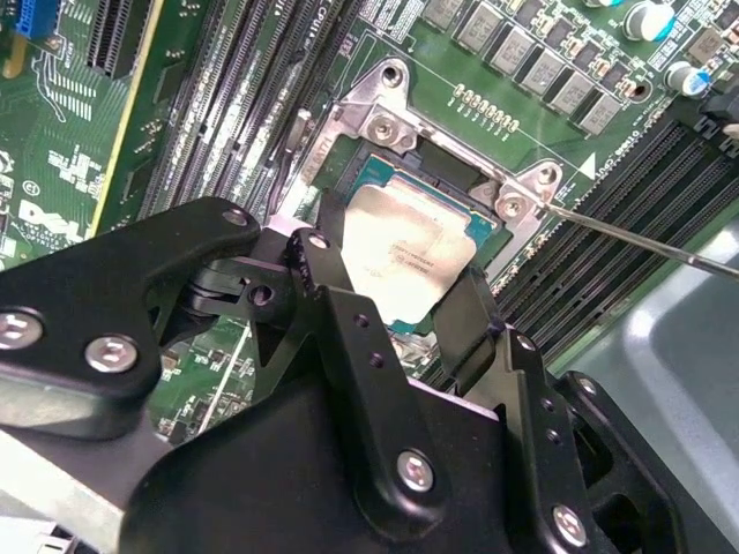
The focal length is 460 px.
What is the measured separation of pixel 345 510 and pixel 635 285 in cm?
14.5

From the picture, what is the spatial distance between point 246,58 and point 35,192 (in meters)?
0.09

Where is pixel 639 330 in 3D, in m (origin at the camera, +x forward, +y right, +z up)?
(0.167, 0.100, -0.021)

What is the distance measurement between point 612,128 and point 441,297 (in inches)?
2.83

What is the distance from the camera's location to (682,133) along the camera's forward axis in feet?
0.43

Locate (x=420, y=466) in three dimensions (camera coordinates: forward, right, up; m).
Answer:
(0.062, 0.007, -0.026)

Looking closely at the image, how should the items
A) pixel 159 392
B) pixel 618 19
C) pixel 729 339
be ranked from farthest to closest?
1. pixel 159 392
2. pixel 729 339
3. pixel 618 19

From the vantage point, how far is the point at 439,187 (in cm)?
14.0

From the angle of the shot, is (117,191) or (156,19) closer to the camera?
(156,19)

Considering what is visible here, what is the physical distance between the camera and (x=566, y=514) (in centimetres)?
6.8

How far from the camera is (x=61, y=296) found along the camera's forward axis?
0.213 ft

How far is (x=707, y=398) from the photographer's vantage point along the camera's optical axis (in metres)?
0.14

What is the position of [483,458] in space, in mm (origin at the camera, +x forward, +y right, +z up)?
(79, 20, -32)

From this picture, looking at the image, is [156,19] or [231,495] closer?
[231,495]

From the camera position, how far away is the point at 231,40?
12.1 centimetres

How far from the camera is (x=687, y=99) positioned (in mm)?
125

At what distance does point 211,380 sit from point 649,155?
181mm

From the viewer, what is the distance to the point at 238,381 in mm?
196

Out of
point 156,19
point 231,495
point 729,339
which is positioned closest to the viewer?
point 231,495

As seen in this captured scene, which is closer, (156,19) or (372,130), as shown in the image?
(156,19)

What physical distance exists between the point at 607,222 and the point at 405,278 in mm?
69

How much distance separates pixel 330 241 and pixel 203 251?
0.113 feet

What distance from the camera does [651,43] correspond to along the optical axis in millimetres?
121
